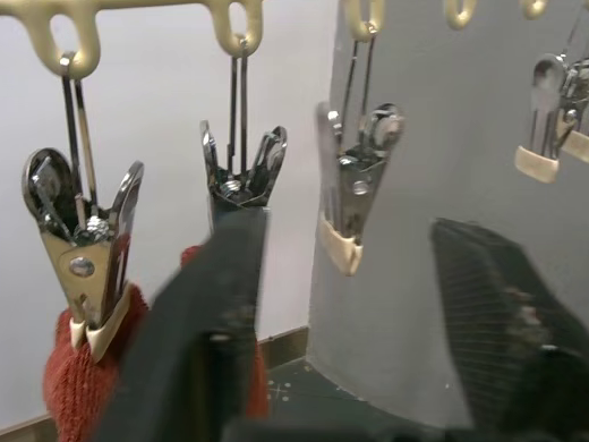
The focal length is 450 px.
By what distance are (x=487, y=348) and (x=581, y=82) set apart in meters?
0.174

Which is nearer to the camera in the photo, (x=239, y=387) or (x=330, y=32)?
(x=239, y=387)

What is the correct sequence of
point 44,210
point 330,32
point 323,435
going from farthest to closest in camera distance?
1. point 330,32
2. point 44,210
3. point 323,435

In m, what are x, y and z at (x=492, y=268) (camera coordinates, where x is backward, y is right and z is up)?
(-0.077, 0.035, -0.008)

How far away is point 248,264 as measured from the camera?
0.080 metres

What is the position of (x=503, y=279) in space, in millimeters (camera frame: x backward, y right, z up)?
(-74, 36, -10)

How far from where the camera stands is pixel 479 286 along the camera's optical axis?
0.078 m

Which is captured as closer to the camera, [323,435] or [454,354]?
[323,435]

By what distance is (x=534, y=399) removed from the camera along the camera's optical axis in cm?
6.5

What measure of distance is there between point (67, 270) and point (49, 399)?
0.161 ft

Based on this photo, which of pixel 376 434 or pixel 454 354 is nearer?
pixel 376 434

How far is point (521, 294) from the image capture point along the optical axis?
0.072 m

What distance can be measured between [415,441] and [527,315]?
31mm

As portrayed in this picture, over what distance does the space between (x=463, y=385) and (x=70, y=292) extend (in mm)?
112

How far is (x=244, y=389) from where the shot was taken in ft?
0.222

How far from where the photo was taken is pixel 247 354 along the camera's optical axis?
2.67 inches

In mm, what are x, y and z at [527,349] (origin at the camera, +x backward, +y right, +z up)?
(-64, 34, -19)

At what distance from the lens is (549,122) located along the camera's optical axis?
0.198m

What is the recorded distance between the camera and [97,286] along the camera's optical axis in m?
0.135

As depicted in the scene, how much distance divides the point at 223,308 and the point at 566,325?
5.3 centimetres

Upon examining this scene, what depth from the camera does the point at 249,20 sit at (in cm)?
13.1

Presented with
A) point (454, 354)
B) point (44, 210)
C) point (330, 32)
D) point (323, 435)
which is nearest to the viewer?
point (323, 435)
